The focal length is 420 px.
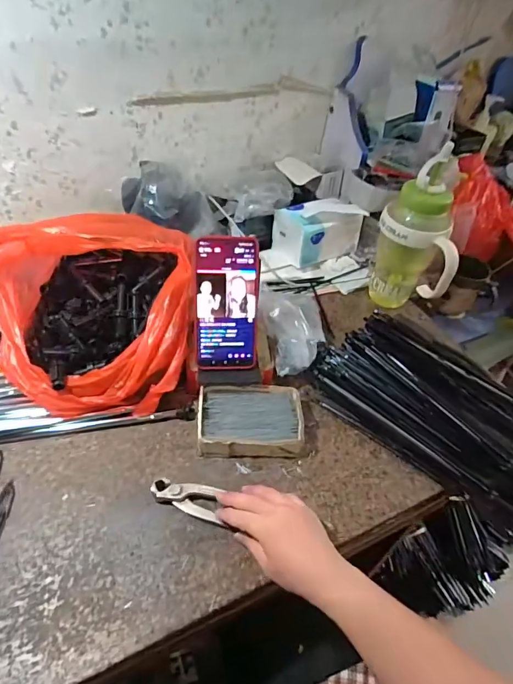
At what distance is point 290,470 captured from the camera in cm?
51.0

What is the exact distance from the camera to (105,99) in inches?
25.57

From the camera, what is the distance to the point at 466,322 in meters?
0.875

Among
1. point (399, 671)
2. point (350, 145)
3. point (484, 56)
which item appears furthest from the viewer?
point (484, 56)

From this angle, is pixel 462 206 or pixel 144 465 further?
pixel 462 206

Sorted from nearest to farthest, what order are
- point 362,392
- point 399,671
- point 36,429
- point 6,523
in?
point 399,671
point 6,523
point 36,429
point 362,392

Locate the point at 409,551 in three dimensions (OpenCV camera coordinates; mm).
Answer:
(385, 528, 1048)

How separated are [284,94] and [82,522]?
2.529 ft

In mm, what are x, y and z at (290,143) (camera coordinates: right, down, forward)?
(71, -413, 868)

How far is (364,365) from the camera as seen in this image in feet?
1.995

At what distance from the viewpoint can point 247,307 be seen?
51.8 centimetres

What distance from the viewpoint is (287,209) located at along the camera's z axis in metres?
0.745

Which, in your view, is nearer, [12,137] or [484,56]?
[12,137]

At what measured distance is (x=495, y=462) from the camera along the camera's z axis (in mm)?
512

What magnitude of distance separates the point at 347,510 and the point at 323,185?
0.635 meters

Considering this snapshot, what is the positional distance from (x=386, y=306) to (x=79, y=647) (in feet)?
2.115

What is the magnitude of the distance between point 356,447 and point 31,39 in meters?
0.700

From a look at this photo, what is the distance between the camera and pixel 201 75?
2.271 feet

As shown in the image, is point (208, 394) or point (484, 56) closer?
point (208, 394)

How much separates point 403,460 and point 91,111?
2.272ft

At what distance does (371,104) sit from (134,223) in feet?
1.856

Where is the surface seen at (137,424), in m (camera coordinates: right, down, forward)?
(-0.154, 0.106, 0.536)

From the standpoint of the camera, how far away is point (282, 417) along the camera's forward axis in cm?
54.6
